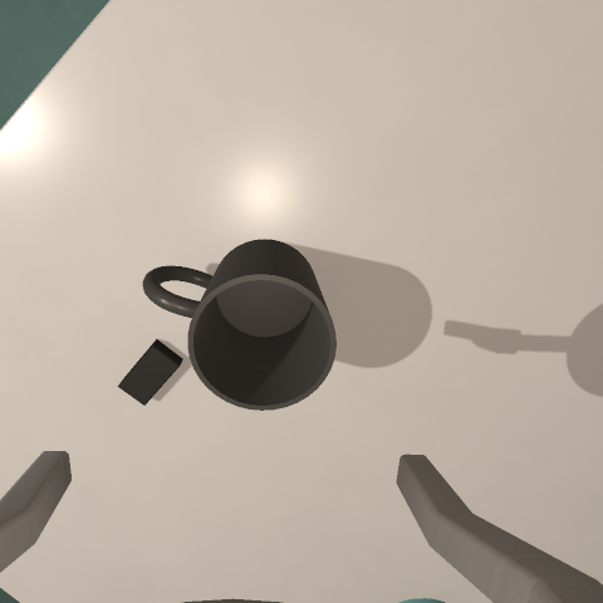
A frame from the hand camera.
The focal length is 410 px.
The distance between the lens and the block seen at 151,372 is 31 cm.
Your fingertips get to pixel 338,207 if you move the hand 7 cm to the right, 5 cm up and 20 cm forward.
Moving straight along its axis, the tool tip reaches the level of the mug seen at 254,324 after 20 cm.
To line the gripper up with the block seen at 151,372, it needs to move 7 cm to the left.
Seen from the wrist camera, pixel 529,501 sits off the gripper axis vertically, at 19 cm down.
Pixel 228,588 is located 38 cm from the end effector's fingertips.
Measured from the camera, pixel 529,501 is 35 cm away.
